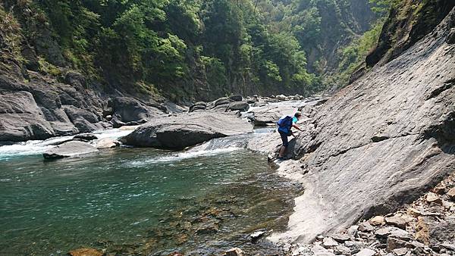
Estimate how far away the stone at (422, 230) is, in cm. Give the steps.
Edges: (422, 216), (422, 242)
Physical span ≈ 35.2 cm
Span in pixels = 242 − 216 = 26 px
Focal length ≈ 330 px
Depth = focal length × physical span / span in pixels = 330 × 35.2 / 26 = 446.8 cm
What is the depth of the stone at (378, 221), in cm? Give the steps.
Edges: (369, 221), (384, 219)
Physical span ≈ 24.7 cm
Span in pixels = √((384 − 369)² + (221 − 219)²) = 15 px
Depth = focal length × physical span / span in pixels = 330 × 24.7 / 15 = 543.4 cm
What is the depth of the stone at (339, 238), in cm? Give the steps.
Edges: (331, 237), (350, 237)
Physical span ≈ 29.5 cm
Span in pixels = 350 − 331 = 19 px
Depth = focal length × physical span / span in pixels = 330 × 29.5 / 19 = 512.4 cm
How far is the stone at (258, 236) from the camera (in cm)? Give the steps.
Edges: (250, 240), (265, 230)
Physical span ≈ 31.8 cm
Span in pixels = √((265 − 250)² + (240 − 230)²) = 18 px
Depth = focal length × physical span / span in pixels = 330 × 31.8 / 18 = 583.0 cm
